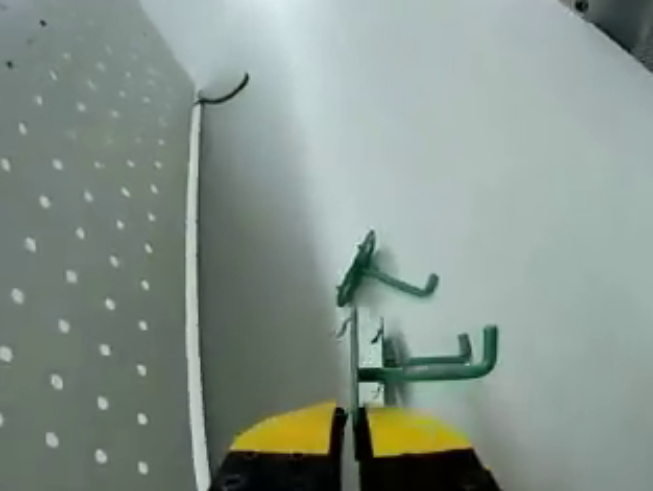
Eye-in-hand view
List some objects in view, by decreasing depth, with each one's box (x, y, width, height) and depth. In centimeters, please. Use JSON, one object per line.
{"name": "green pegboard hook", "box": [336, 230, 104, 77], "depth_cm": 23.3}
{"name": "green pegboard hook", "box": [380, 332, 94, 36], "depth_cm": 20.5}

